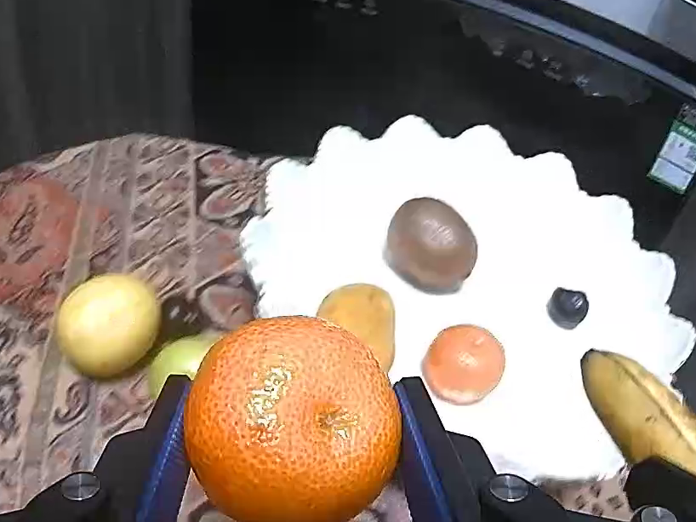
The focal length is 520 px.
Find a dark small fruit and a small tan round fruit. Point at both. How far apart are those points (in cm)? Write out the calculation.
Dark small fruit: at (566, 306), depth: about 31.9 cm
Small tan round fruit: at (108, 321), depth: about 26.3 cm
Gap in the image plane: about 28.2 cm
Depth gap = 31.9 - 26.3 = 5.6 cm
Distance = sqrt(gap in the image plane^2 + depth gap^2) = sqrt(28.2^2 + 5.6^2) = 28.8 cm
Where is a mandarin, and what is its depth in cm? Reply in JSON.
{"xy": [292, 409], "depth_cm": 9.2}
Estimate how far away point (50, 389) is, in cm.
27.6
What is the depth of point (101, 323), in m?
0.261
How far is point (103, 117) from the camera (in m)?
0.603
